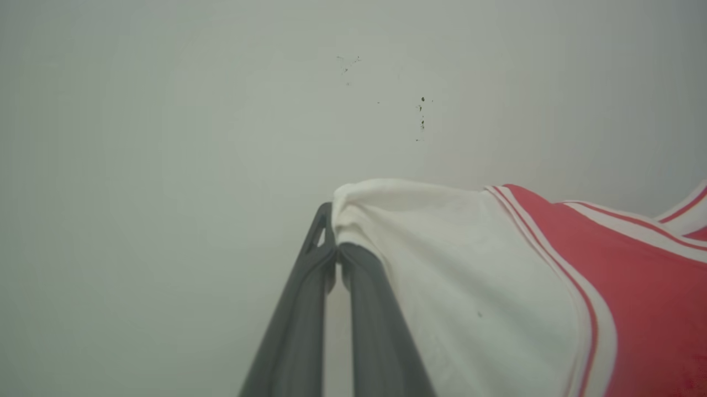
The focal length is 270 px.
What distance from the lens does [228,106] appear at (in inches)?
13.20

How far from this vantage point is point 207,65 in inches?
12.87

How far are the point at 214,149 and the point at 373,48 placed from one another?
0.809 ft

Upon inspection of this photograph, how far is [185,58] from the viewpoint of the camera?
32.7cm

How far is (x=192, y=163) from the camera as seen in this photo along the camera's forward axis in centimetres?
33.7

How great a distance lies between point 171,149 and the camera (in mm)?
330

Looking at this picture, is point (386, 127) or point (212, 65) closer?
point (212, 65)

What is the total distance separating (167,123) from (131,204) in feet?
0.367

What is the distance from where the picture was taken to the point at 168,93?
323 millimetres

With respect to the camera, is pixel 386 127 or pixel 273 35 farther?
pixel 386 127

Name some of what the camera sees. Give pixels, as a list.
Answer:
- jersey [636,286]

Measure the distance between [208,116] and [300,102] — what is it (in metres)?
0.115

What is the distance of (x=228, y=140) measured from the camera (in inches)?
13.39

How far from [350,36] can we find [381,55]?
0.049 metres

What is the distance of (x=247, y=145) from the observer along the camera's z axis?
0.344 metres

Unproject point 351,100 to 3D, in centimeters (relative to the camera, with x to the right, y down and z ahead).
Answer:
(-0.1, -12.2, 37.1)

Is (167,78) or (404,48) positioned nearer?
(167,78)

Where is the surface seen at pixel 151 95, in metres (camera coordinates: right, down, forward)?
(-0.243, -0.114, 0.320)
